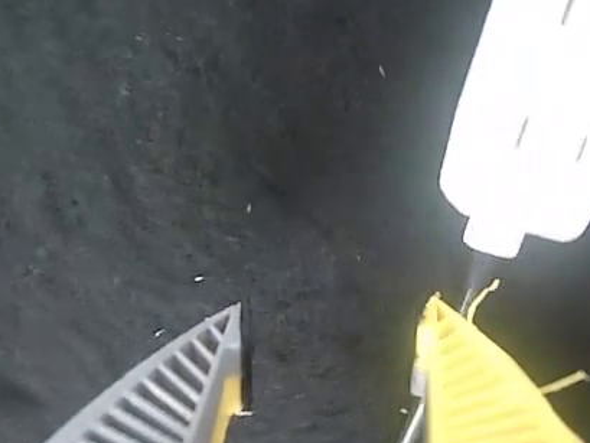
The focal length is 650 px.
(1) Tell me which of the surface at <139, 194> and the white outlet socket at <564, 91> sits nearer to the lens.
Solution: the white outlet socket at <564, 91>
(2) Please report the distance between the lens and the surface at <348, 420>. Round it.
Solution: approximately 16cm
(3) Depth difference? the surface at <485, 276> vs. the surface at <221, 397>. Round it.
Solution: approximately 4cm
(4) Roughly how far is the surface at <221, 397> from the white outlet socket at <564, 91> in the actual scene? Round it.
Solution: approximately 8cm
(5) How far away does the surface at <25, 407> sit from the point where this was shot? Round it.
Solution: approximately 16cm
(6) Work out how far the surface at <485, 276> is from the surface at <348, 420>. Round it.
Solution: approximately 5cm
